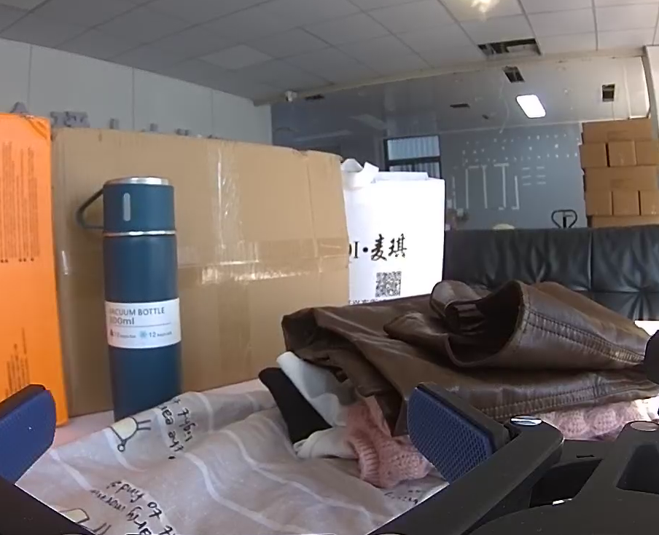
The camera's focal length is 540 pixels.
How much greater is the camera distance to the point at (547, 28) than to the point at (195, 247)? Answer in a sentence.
Taking the point at (195, 247) as the reference, the point at (547, 28) is farther away by 3.37 m.
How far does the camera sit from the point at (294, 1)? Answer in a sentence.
The distance from the camera to the point at (294, 1) is 3.48 m.
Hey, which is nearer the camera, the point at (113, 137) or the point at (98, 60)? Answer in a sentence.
Between the point at (113, 137) and the point at (98, 60), the one more in the foreground is the point at (113, 137).
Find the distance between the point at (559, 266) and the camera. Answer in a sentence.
Looking through the camera, the point at (559, 266) is about 1.66 m away.
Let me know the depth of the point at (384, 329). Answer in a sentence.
The camera sees the point at (384, 329) at a depth of 0.39 m.
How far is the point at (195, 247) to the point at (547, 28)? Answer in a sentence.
A string stretched from the point at (195, 247) to the point at (547, 28) would measure 4.35 m.
